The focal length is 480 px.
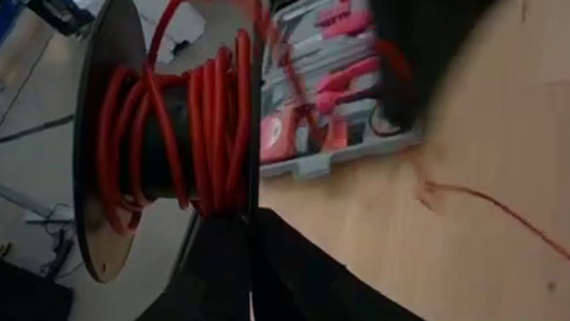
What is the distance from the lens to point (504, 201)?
1.207 feet

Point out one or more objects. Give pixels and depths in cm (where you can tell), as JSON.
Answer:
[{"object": "matt black spool", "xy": [89, 153], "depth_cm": 10.3}, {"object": "cords", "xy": [208, 123]}]

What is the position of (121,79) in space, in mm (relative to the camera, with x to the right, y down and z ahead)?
(-40, -20, 112)

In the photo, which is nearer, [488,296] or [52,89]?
[488,296]

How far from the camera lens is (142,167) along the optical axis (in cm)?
11.1

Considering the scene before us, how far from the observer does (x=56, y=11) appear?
3.743 m

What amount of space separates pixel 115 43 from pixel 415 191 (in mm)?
341

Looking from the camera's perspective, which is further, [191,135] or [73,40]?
[73,40]

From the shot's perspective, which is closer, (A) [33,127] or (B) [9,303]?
(B) [9,303]

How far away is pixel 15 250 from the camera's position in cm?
277.8

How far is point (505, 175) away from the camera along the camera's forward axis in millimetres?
377

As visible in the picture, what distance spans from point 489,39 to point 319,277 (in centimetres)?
43.1

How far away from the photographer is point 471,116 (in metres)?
0.420

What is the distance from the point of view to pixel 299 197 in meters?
0.488

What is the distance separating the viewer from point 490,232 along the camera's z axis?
14.24 inches

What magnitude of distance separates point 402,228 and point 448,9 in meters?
0.276

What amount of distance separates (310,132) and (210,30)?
2405 mm

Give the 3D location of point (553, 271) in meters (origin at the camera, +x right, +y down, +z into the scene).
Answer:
(0.166, 0.069, 0.328)
